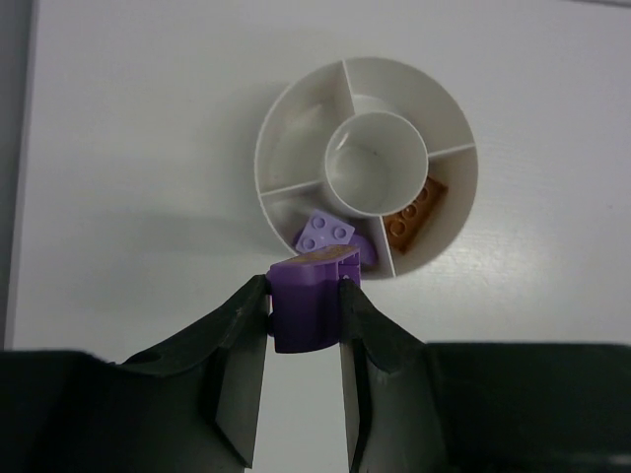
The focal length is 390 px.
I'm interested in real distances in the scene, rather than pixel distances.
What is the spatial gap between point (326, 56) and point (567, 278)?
29.5 centimetres

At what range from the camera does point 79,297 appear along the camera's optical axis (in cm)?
33.2

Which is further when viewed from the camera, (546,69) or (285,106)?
(546,69)

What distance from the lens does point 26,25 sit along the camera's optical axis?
0.34 metres

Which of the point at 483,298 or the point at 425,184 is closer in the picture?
the point at 425,184

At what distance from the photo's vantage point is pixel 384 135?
26.2cm

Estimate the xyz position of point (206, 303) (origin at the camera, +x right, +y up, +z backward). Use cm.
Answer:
(-9.8, -5.4, -33.7)

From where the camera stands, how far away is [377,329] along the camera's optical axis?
9.1 centimetres

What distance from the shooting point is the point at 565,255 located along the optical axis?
35.0cm

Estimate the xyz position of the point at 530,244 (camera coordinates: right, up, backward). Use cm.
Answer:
(19.3, -0.3, -34.8)

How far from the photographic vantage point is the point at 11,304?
33.6cm

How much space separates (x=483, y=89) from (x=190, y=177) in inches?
10.63

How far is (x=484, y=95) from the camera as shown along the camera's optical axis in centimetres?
34.1

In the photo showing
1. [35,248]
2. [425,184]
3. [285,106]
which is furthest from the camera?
[35,248]

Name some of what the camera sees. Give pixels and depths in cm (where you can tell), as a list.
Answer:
- orange lego (414, 212)
- purple lego (308, 307): 12.9 cm
- white divided bowl (264, 158)

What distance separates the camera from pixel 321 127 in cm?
32.0

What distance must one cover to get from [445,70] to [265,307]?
30.3cm

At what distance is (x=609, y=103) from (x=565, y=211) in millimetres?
105
